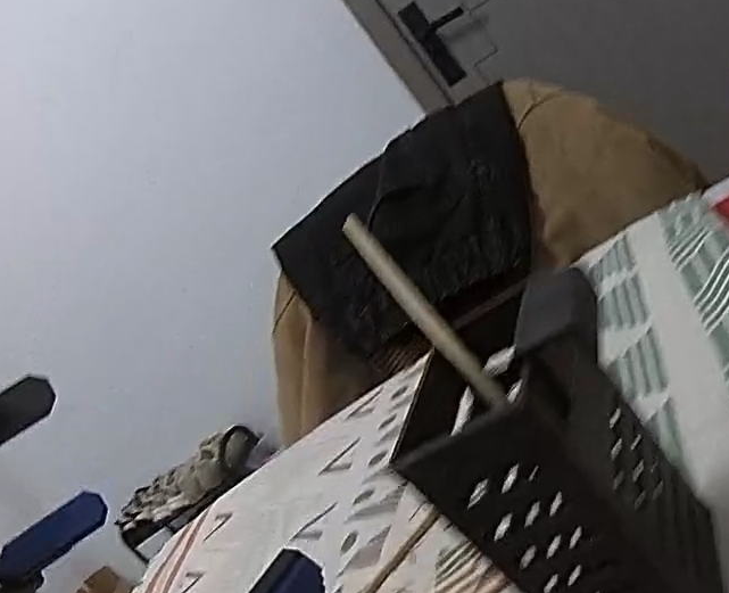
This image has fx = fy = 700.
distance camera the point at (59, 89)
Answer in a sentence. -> From where the picture was taken, the point at (59, 89) is about 75.4 inches away.
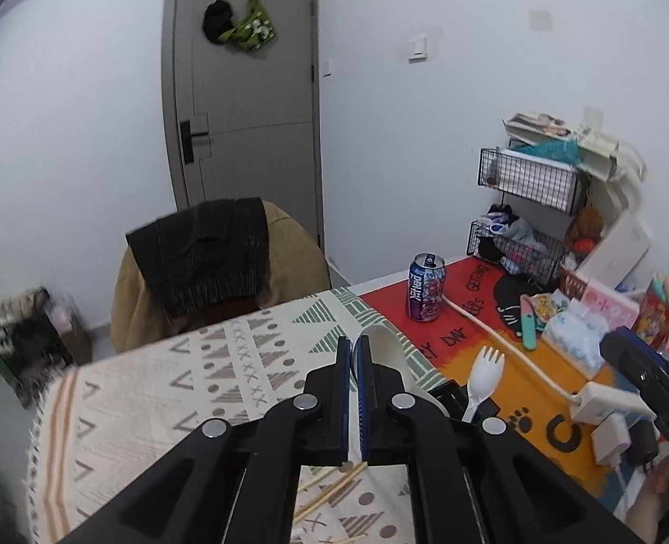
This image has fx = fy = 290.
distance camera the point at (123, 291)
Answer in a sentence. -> From where the picture was taken, the point at (123, 291) is about 19.2 inches away.
